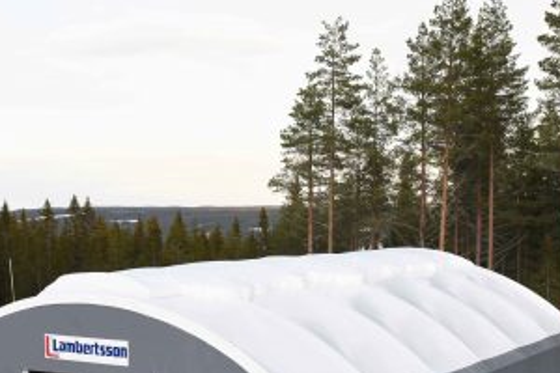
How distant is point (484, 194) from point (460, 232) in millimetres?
6656

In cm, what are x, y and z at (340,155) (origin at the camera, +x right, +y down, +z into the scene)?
(301, -148, 4488)

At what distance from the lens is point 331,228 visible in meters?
45.2

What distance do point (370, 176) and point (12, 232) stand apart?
4111 cm

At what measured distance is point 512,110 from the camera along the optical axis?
139ft

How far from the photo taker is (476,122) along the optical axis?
40.8m

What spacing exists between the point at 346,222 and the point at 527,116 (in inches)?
420

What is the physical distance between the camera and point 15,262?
67.8 metres

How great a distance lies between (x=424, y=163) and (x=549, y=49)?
9.82m

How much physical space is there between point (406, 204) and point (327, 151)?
32.9 feet

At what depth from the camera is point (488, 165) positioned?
42.4 m

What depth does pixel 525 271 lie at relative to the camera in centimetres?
5170

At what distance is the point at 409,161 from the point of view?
4416cm

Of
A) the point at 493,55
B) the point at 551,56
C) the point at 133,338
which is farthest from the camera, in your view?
the point at 493,55

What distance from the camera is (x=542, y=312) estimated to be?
83.1 ft

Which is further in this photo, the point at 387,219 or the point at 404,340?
the point at 387,219

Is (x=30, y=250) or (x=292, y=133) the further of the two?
(x=30, y=250)

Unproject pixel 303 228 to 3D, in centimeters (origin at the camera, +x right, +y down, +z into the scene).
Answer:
(128, 239, 4937)

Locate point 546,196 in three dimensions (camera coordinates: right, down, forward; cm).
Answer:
(1396, 64, 4757)

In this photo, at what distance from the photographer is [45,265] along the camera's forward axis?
75.4 metres

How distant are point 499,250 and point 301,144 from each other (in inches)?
491

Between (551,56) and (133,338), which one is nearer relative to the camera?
(133,338)

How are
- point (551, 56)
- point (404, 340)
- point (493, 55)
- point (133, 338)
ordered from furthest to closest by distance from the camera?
1. point (493, 55)
2. point (551, 56)
3. point (404, 340)
4. point (133, 338)
